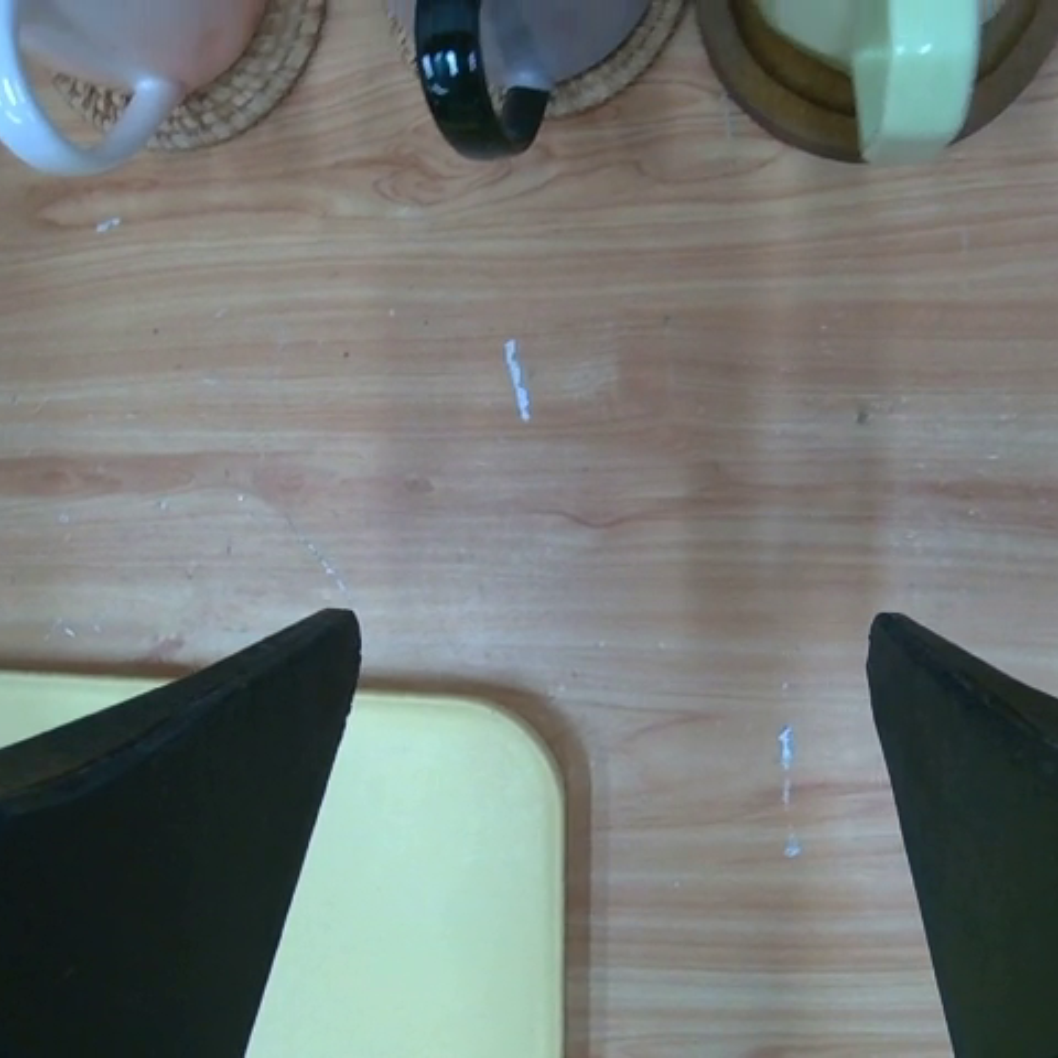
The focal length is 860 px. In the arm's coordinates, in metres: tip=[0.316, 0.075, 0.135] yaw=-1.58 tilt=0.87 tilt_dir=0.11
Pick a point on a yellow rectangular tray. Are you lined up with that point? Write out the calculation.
Yellow rectangular tray: pixel (424, 926)
Where the gripper would land, going straight down: (677, 584)
Offset right in the image ≈ -0.084 m
Offset up in the image ≈ -0.115 m
Image right, in the arm's axes = (cos(yaw), sin(yaw)) = (cos(-1.58), sin(-1.58)) = (-0.009, -1.000)
Image up, in the arm's axes = (-sin(yaw), cos(yaw)) = (1.000, -0.009)
Move = offset right × image right + offset up × image up = -0.084 × (-0.009, -1.000) + (-0.115) × (1.000, -0.009) = (-0.114, 0.085) m
New position = tip + move = (0.316, 0.075) + (-0.114, 0.085) = (0.202, 0.160) m
Distance to move = √((-0.114)² + 0.085²) = 0.142 m
Lined up (within 0.02 m)? 0.142 ≥ 0.02, so no
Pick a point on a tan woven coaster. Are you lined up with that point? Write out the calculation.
Tan woven coaster: pixel (219, 111)
Where the gripper would land, going straight down: (677, 584)
Offset right in the image ≈ -0.151 m
Offset up in the image ≈ 0.154 m
Image right, in the arm's axes = (cos(yaw), sin(yaw)) = (cos(-1.58), sin(-1.58)) = (-0.009, -1.000)
Image up, in the arm's axes = (-sin(yaw), cos(yaw)) = (1.000, -0.009)
Move = offset right × image right + offset up × image up = -0.151 × (-0.009, -1.000) + 0.154 × (1.000, -0.009) = (0.155, 0.150) m
New position = tip + move = (0.316, 0.075) + (0.155, 0.150) = (0.471, 0.225) m
Distance to move = √(0.155² + 0.150²) = 0.216 m
Lined up (within 0.02 m)? 0.216 ≥ 0.02, so no
